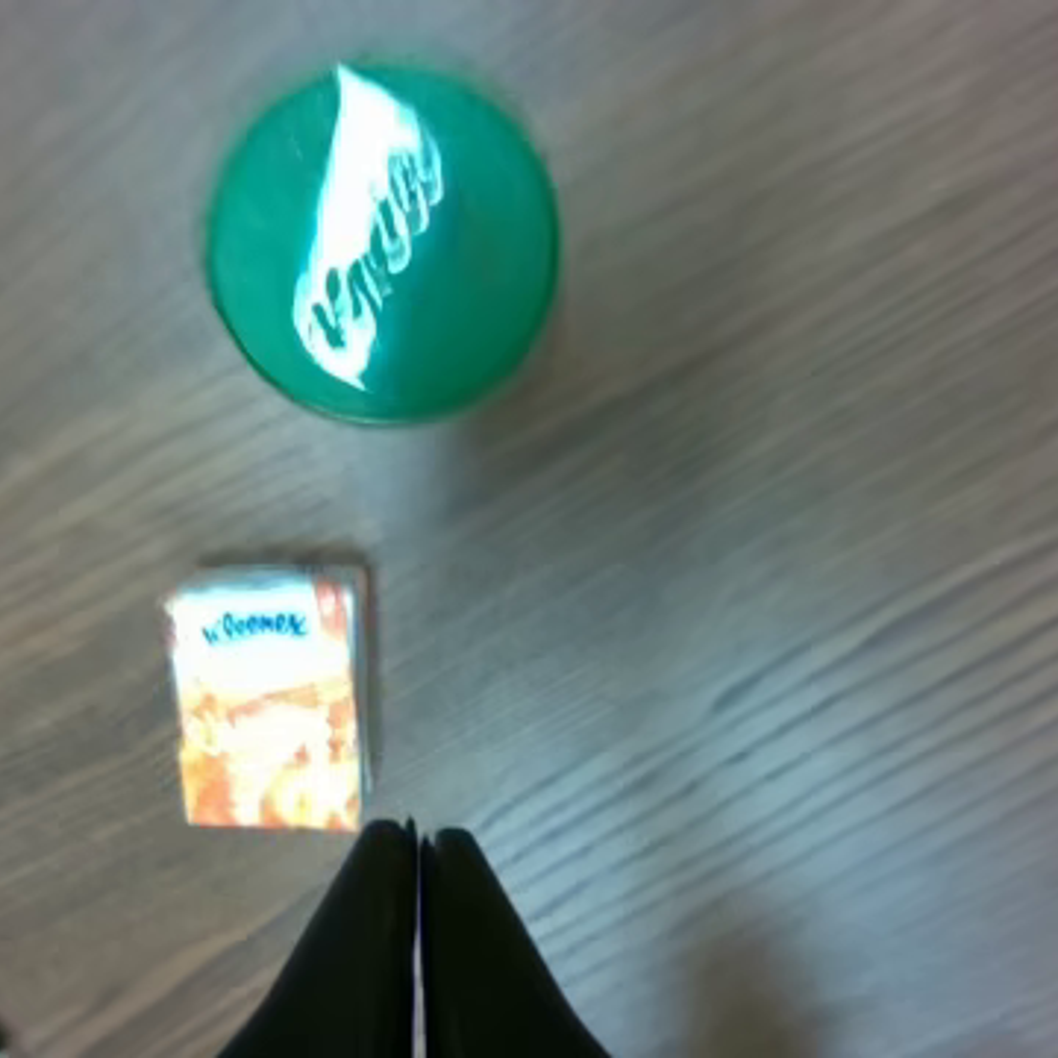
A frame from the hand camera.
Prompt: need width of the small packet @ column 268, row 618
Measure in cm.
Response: 5.0cm

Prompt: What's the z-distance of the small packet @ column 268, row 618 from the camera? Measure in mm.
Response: 256mm

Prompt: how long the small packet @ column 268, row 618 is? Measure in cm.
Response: 7.5cm

